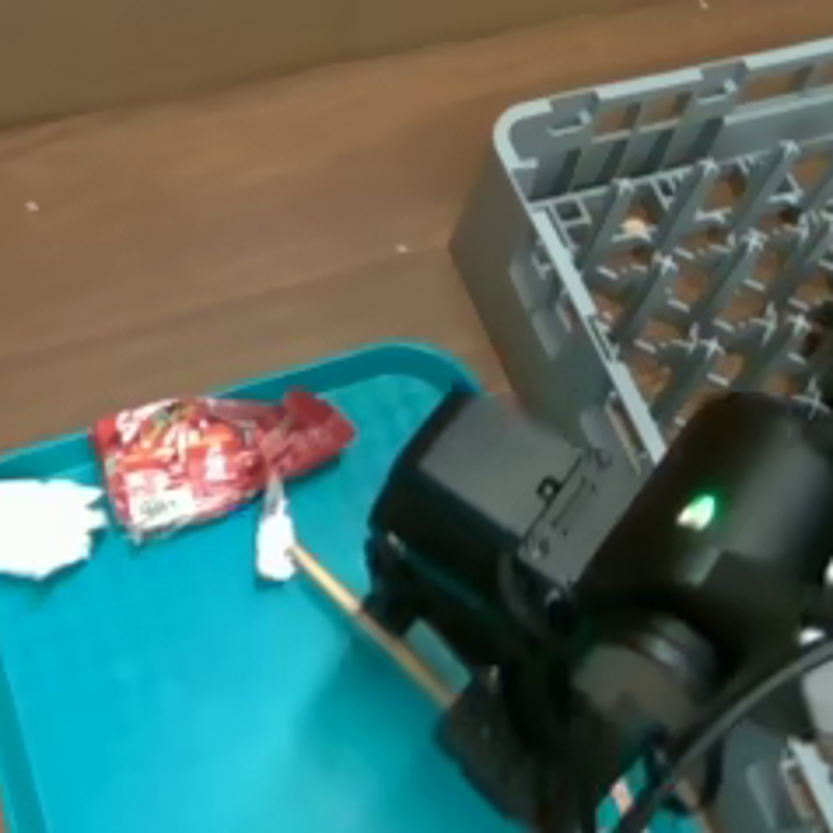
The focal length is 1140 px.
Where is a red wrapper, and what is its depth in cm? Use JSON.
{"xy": [218, 460], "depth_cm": 60.1}
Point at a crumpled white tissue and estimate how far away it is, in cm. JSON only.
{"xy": [19, 519], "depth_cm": 56.4}
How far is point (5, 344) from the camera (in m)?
0.650
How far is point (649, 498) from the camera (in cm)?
31.3
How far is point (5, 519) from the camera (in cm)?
56.2
